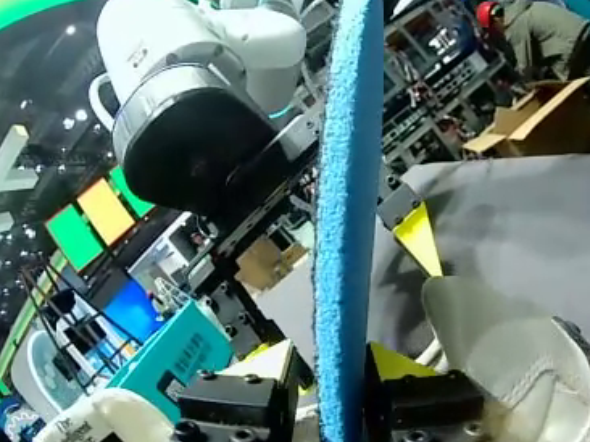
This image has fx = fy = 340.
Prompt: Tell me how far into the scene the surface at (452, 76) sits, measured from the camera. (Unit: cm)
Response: Its depth is about 223.6 centimeters.

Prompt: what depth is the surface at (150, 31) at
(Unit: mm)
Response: It's about 212 millimeters away.

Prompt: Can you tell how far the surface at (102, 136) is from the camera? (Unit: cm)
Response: I'd estimate 615.0 centimeters.

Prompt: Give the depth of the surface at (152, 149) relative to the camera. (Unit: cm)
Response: About 13.8 centimeters from the camera.

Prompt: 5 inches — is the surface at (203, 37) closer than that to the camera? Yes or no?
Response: No

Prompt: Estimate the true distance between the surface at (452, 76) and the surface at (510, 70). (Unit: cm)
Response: Estimated: 54.7 centimeters.

